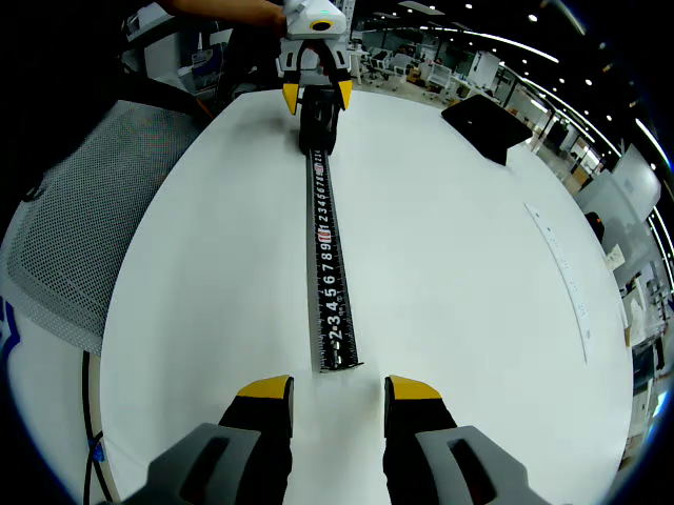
Operator: Let me know the depth of pixel 310,202.
A) 110 millimeters
B) 210 millimeters
Robot: B
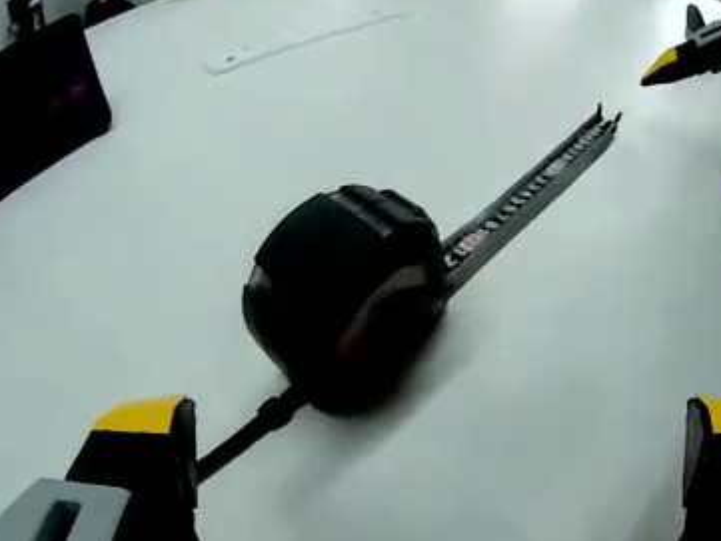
Operator: Let me know the depth of pixel 360,0.
A) 344 millimeters
B) 614 millimeters
Robot: B
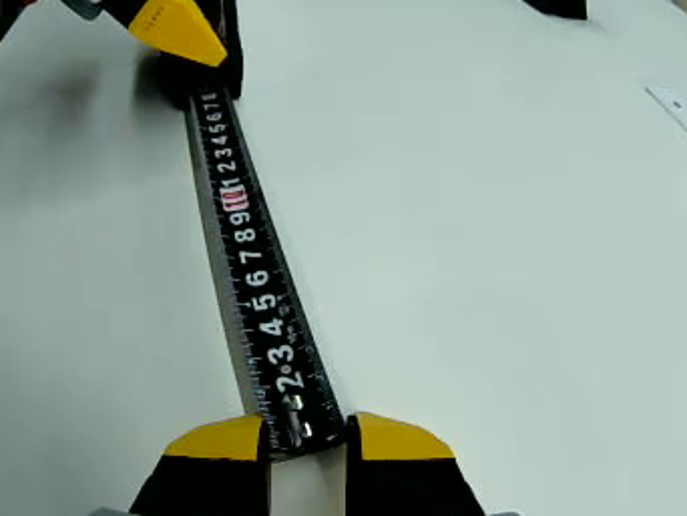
Operator: Let me know the depth of pixel 420,288.
A) 168 millimeters
B) 275 millimeters
Robot: A
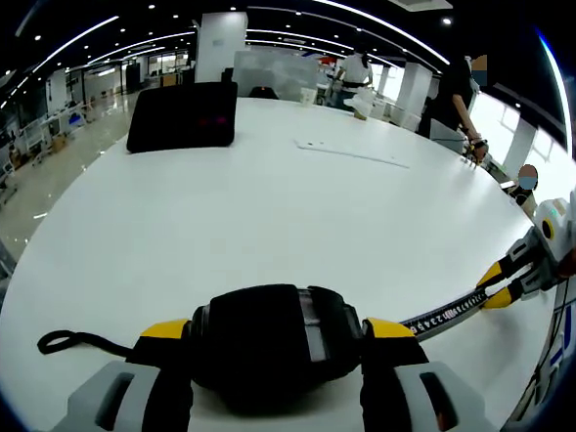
Operator: Let me know the depth of pixel 284,239.
A) 463 millimeters
B) 216 millimeters
Robot: B
